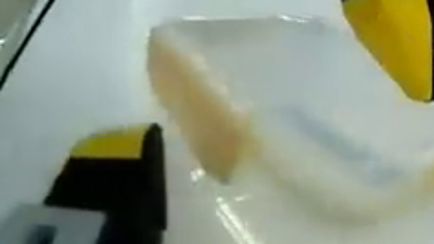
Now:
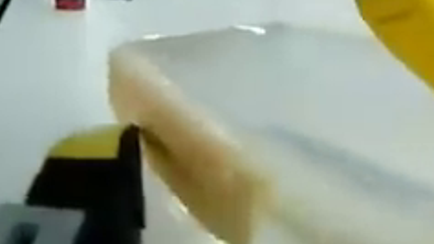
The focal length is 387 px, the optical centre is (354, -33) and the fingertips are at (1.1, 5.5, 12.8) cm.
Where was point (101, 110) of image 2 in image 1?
[138, 80]
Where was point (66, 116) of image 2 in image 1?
[105, 83]
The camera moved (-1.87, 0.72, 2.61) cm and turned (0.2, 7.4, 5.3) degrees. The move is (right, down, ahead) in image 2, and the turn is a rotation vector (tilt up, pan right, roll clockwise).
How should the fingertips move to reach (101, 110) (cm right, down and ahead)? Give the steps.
Same point in image 1: (138, 80)
Lens distortion: too large to triangulate
Depth by eye: about 22.9 cm
Right of the camera: about -19.0 cm
Down from the camera: about 10.7 cm
From the fingertips = (right, down, depth) - fingertips = (-19.0, 10.7, 22.9) - (1.1, 5.5, 12.8) = (-20.1, 5.2, 10.1) cm
Would closing now pinch that exact spot? no
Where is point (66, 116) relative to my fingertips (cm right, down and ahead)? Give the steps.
Same point in image 1: (105, 83)
Lens distortion: too large to triangulate
Depth by eye: about 20.5 cm
Right of the camera: about -20.8 cm
Down from the camera: about 10.7 cm
From the fingertips = (right, down, depth) - fingertips = (-20.8, 10.7, 20.5) - (1.1, 5.5, 12.8) = (-21.9, 5.2, 7.7) cm
Would closing now pinch that exact spot? no
